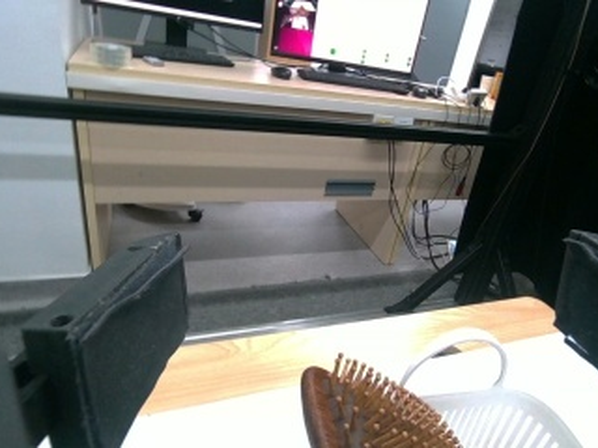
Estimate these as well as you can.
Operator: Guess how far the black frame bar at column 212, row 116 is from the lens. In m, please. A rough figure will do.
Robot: about 0.97 metres
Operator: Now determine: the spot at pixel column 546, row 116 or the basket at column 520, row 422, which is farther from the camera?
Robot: the spot at pixel column 546, row 116
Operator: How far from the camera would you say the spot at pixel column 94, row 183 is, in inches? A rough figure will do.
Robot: about 51 inches
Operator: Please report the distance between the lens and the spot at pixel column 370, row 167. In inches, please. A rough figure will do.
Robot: about 61 inches
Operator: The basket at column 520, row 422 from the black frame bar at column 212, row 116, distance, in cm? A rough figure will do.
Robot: about 86 centimetres
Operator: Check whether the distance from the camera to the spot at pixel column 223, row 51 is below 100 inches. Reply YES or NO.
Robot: YES
